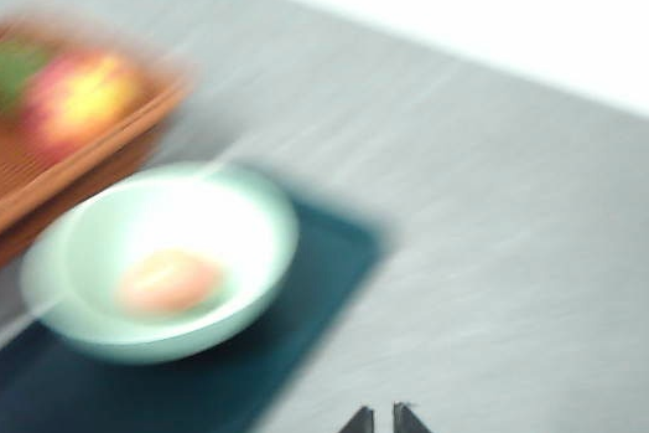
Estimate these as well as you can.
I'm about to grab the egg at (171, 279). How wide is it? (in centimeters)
About 6 cm.
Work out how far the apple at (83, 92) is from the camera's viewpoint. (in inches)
About 16 in.
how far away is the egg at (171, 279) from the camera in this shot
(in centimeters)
About 37 cm.
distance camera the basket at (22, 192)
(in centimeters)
About 35 cm.
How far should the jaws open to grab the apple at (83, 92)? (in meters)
About 0.10 m.
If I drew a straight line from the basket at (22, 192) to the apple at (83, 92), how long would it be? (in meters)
About 0.10 m.
